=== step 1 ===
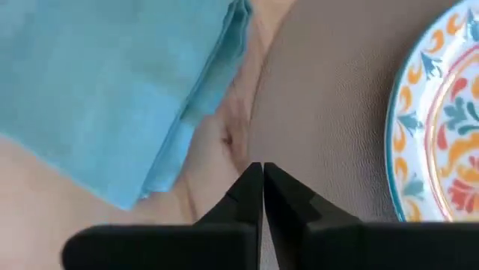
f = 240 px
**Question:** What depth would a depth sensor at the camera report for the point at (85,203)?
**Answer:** Estimated at 5.4 inches.

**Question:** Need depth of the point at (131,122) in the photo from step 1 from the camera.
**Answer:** Around 4.9 inches.

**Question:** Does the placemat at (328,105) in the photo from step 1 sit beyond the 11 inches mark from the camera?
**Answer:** No

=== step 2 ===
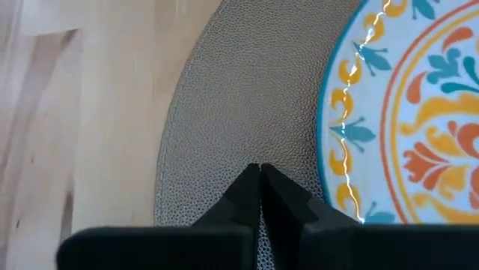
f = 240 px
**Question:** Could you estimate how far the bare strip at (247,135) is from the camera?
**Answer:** Estimated at 4.5 inches.

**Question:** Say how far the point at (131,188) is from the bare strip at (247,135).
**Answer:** Roughly 2.5 inches in a straight line.

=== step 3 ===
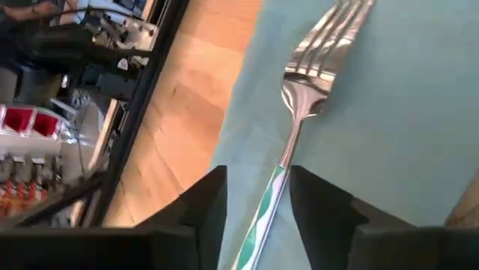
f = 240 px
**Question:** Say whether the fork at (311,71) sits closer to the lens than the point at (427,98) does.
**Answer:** No

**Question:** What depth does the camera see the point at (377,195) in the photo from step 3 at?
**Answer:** Close to 4.1 inches.

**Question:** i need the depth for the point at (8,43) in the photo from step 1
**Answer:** Approximately 5.0 inches.

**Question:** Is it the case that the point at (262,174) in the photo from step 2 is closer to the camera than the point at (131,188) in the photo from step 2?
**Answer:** Yes

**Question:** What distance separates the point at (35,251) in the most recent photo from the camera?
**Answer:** Somewhere near 1.3 inches.

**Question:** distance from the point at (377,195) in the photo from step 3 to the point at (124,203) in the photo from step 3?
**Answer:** Around 12.6 inches, point to point.

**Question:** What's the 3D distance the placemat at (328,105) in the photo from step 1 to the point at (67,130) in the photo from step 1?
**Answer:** Estimated: 5.7 inches.

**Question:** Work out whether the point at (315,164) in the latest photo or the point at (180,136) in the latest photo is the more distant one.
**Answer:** The point at (180,136) in the latest photo, by depth.

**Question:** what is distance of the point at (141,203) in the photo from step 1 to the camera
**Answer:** I'd say 5.3 inches.

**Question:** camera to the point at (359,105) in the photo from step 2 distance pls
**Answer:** 3.9 inches.

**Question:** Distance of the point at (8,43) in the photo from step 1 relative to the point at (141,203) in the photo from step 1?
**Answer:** The distance is about 4.4 inches.

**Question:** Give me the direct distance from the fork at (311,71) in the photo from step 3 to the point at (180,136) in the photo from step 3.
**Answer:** Looks like 6.0 inches.

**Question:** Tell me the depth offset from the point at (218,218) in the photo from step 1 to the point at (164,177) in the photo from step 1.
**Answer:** by 2.7 inches

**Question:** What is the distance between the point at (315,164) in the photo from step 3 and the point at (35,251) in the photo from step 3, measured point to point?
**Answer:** About 4.7 inches.

